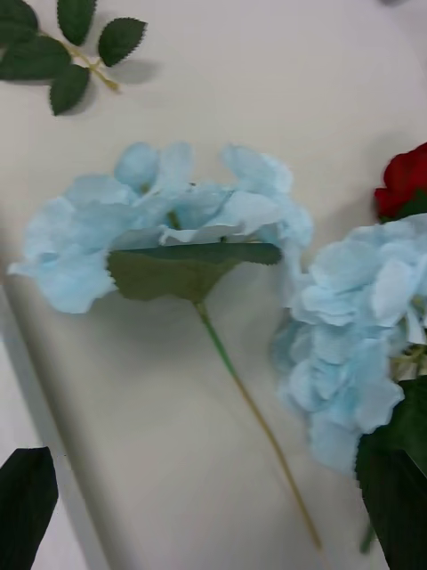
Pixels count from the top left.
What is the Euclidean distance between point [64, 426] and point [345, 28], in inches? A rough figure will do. 17 inches.
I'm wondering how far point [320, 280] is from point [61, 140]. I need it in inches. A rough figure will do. 9 inches.
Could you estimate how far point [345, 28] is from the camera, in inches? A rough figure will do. 14 inches.
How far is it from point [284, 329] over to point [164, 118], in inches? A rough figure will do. 8 inches.
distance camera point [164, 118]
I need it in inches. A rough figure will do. 11 inches.
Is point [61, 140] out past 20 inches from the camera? No.
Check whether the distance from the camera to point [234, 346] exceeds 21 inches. No.
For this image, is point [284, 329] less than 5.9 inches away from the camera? No.
